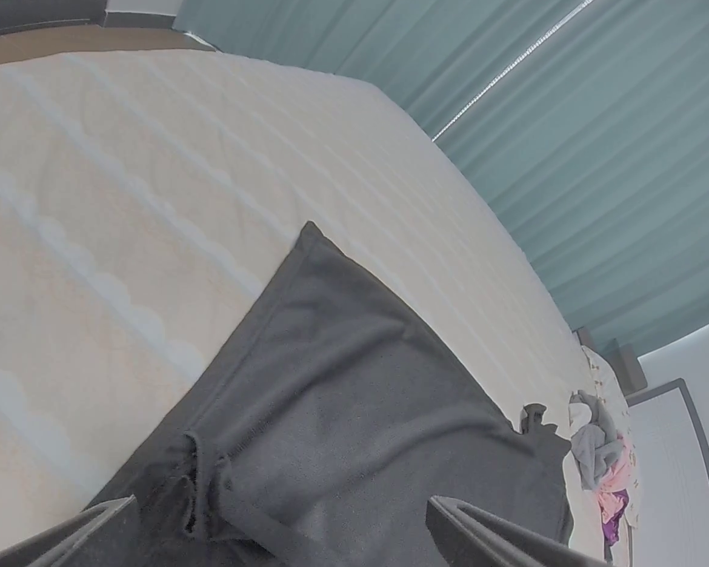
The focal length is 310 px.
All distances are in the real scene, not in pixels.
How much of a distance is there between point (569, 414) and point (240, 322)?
0.806 metres

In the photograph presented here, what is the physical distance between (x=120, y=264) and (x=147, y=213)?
0.051 m

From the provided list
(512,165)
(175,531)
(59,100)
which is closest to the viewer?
(175,531)

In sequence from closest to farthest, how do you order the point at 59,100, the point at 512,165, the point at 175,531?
the point at 175,531 < the point at 59,100 < the point at 512,165

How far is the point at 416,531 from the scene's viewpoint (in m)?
0.187

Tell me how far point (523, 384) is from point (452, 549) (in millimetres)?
509

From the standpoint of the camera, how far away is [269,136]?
0.364 meters

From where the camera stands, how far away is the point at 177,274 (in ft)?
0.583

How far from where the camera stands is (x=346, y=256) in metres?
0.297

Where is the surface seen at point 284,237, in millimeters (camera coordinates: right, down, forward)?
(-59, -41, 270)

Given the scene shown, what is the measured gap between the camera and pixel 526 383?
509 millimetres

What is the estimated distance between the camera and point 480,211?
3.463 feet

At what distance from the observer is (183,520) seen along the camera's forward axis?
0.103 meters

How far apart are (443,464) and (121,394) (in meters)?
0.254

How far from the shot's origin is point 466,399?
320 millimetres

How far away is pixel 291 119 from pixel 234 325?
0.370 meters

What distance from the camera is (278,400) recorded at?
0.174 m

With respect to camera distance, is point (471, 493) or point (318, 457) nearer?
point (318, 457)

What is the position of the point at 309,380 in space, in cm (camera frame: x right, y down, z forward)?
(-2.8, 6.2, 19.6)

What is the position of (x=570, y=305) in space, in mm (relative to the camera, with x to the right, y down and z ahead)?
(1224, 72, 1659)

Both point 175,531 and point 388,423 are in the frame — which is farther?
point 388,423

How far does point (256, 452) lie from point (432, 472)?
0.160 meters

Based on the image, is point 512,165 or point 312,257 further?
point 512,165
